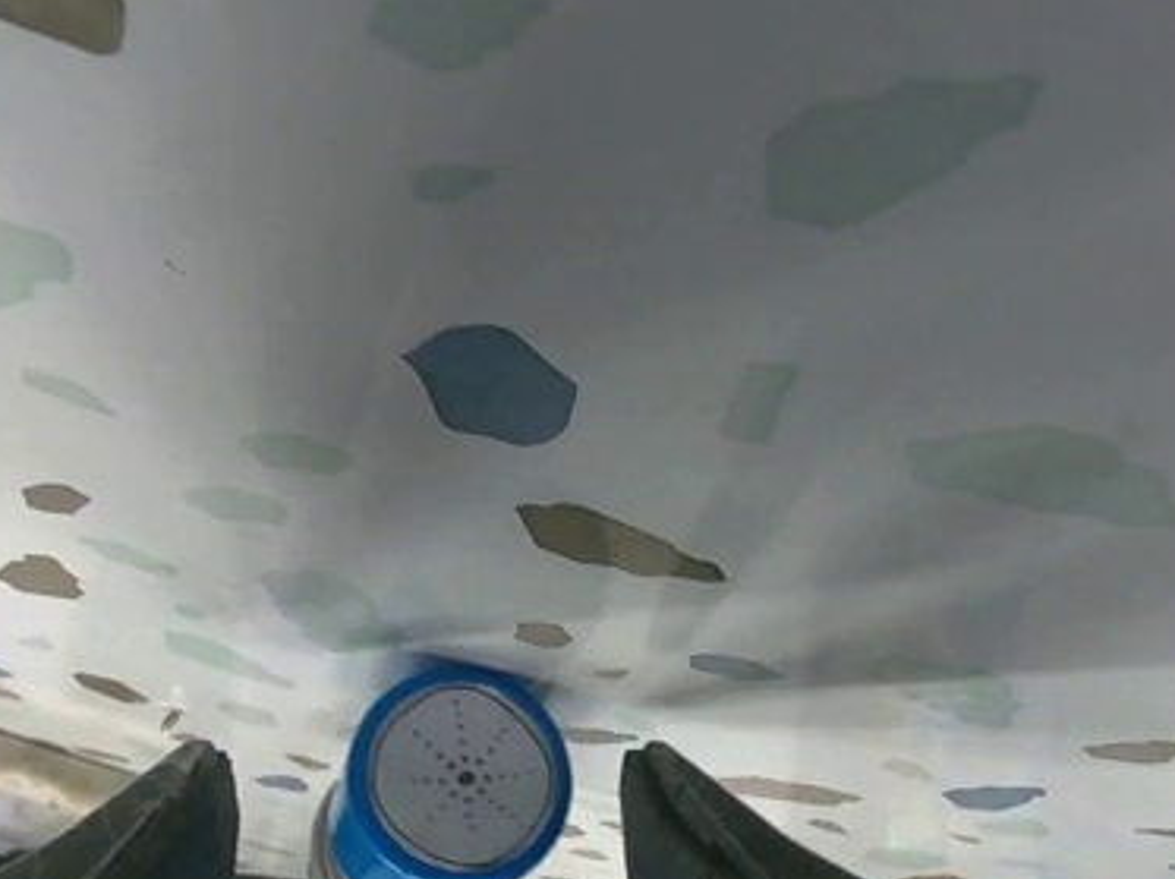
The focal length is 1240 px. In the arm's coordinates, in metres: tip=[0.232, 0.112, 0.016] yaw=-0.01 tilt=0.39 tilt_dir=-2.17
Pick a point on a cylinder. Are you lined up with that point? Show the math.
Cylinder: at (442, 808)
Spot straight below the gripper: (425, 741)
Offset right in the picture ≈ 0.004 m
Offset up in the picture ≈ -0.002 m
Picture right, in the arm's axes = (cos(yaw), sin(yaw)) = (cos(-0.01), sin(-0.01)) = (1.000, -0.010)
Picture up, in the arm's axes = (-sin(yaw), cos(yaw)) = (0.010, 1.000)
Move = offset right · picture right + offset up · picture up = 0.004 · (1.000, -0.010) + (-0.002) · (0.010, 1.000) = (0.004, -0.002) m
New position = tip + move = (0.232, 0.112) + (0.004, -0.002) = (0.236, 0.110) m
Length of the move = √(0.004² + (-0.002)²) = 0.004 m
Lined up (within 0.02 m)? 0.004 < 0.02, so yes
